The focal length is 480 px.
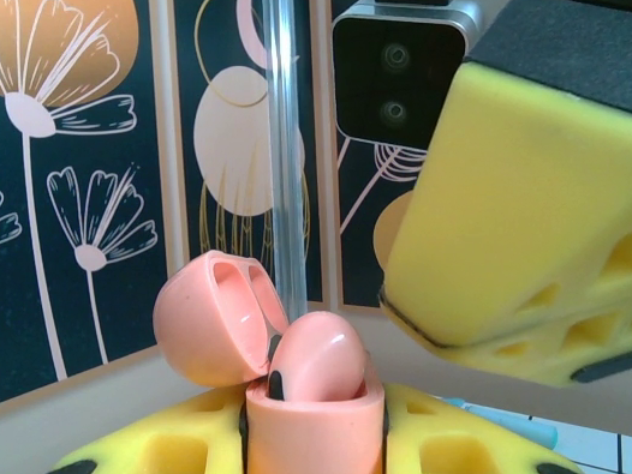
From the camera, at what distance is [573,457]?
542 millimetres

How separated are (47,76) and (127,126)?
4.36 inches

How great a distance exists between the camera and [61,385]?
535 mm

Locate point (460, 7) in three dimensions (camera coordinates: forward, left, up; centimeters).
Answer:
(13.4, -4.1, 6.5)

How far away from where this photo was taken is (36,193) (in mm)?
509

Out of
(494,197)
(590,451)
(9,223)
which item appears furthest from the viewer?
(590,451)

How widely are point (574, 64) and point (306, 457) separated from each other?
66 millimetres

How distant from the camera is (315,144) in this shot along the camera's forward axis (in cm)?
85.1

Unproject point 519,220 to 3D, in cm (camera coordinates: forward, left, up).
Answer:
(6.1, -2.6, 0.2)

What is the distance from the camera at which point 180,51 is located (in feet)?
2.220

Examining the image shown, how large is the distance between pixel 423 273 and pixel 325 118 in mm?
796

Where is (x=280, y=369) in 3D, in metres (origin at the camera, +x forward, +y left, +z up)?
(0.071, 0.005, -0.020)

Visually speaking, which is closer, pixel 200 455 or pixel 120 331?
pixel 200 455

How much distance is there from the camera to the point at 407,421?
0.071 meters

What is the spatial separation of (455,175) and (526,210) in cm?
1.1

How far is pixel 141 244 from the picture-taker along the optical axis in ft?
2.054

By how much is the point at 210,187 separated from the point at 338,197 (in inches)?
8.95

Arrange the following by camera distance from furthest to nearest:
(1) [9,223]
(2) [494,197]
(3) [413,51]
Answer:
(1) [9,223]
(3) [413,51]
(2) [494,197]

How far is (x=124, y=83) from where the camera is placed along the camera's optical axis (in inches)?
23.56

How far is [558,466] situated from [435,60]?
0.363ft

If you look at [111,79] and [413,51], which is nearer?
[413,51]

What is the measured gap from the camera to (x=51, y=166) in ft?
1.710
